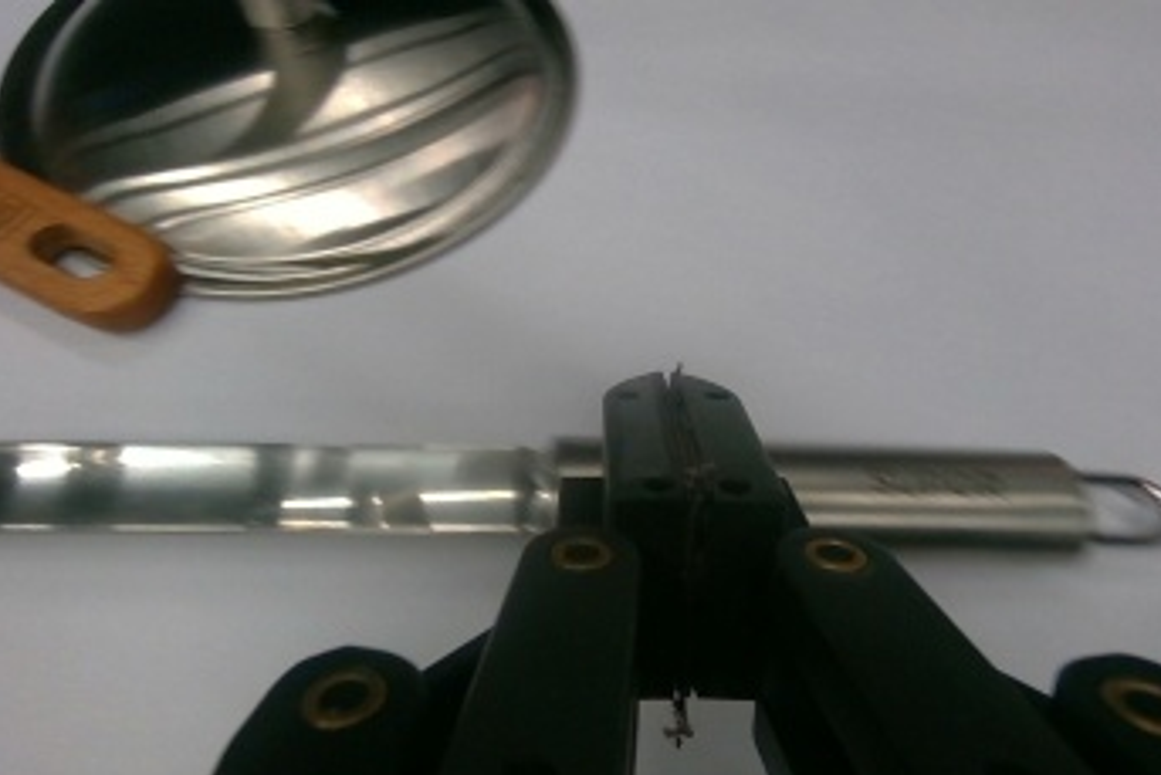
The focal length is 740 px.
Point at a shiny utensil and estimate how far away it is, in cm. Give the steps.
Location: (306, 133)
Endpoints: (1, 148), (553, 148)
Apparent span = 553 - 1 = 552 px
Actual span ≈ 13.7 cm
Depth = focal length × actual span / apparent span = 740 × 13.7 / 552 = 18.4 cm
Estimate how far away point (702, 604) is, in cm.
8.2
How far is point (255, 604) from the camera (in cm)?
13.9
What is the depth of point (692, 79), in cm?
20.8
